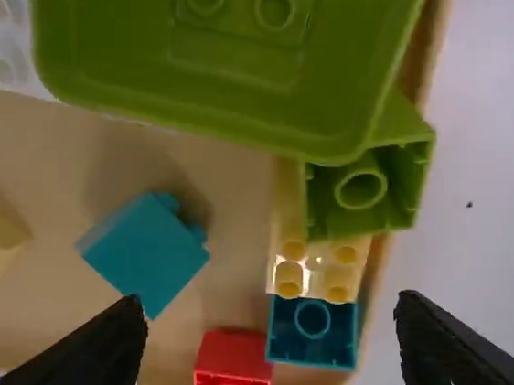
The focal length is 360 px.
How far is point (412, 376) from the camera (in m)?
0.082
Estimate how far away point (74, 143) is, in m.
0.127
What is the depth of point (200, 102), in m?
0.074
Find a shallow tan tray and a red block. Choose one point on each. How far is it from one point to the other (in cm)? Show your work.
Shallow tan tray: pixel (63, 165), depth ≈ 13.1 cm
Red block: pixel (231, 368), depth ≈ 14.3 cm
Difference in the image plane ≈ 10.2 cm
Depth difference = 14.3 − 13.1 = 1.2 cm
Distance = √(difference in the image plane² + depth difference²) = √(10.2² + 1.2²) = 10.3 cm
